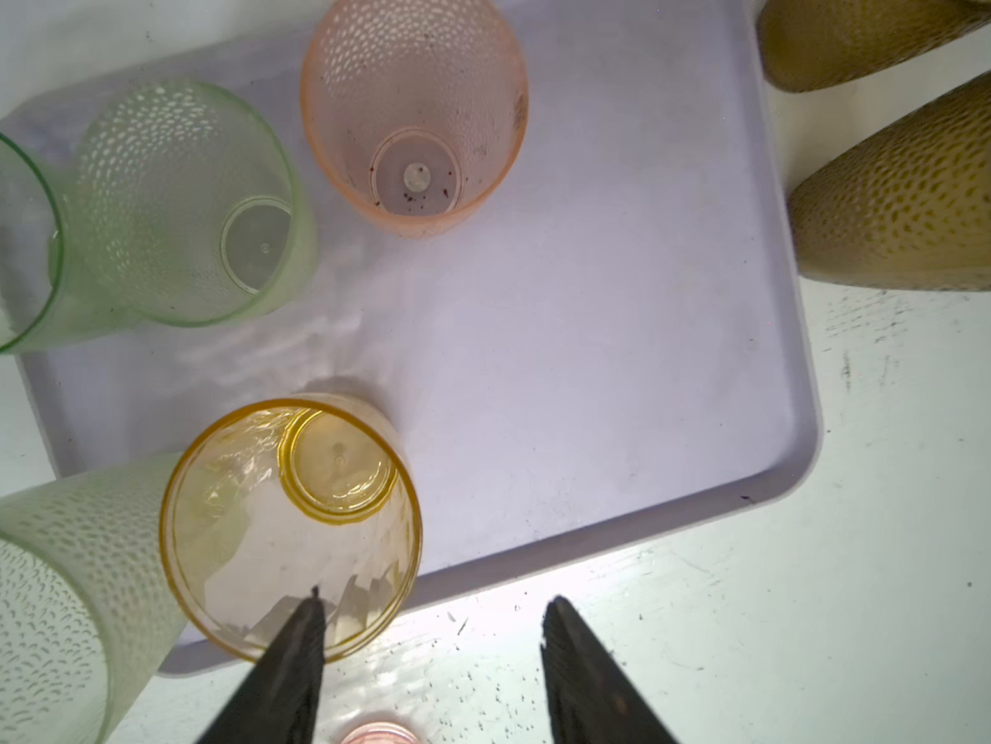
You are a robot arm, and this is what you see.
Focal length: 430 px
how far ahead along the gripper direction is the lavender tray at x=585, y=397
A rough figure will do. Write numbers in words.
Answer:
Fourteen centimetres
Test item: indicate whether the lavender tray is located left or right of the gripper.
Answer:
Right
